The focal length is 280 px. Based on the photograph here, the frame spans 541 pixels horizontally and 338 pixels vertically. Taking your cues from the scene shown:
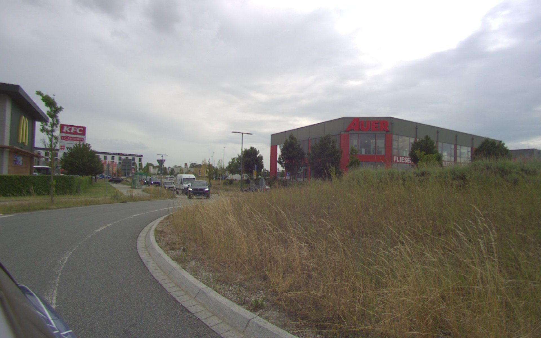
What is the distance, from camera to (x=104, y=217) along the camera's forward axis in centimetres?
1111

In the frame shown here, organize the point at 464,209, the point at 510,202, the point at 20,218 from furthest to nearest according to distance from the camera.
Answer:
1. the point at 20,218
2. the point at 464,209
3. the point at 510,202

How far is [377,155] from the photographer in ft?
149

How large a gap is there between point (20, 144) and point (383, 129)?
1891 inches

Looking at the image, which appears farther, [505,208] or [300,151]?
[300,151]

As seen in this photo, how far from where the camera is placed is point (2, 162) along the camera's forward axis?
1001 inches

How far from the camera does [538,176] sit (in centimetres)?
631

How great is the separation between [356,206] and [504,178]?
147 inches

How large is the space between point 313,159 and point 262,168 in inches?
748

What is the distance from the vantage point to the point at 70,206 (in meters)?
15.3

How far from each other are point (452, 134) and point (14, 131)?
220 ft

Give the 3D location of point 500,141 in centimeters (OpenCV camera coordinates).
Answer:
(4155, -456, 4989)

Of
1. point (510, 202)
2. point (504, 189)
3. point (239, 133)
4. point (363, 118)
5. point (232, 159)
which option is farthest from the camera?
point (232, 159)

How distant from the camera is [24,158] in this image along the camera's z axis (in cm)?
3221

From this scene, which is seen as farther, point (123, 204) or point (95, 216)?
point (123, 204)

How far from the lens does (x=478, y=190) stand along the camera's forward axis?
262 inches

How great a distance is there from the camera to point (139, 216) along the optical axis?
11.2 m

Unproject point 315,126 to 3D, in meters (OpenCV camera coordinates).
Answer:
(9.12, -7.64, 52.62)

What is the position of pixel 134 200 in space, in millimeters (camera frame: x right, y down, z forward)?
(-9644, 2337, 20595)

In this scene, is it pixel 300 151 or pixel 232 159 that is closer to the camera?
pixel 300 151

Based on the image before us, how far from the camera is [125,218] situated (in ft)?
34.8

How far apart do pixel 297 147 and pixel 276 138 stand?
1621 centimetres

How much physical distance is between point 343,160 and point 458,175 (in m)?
39.2
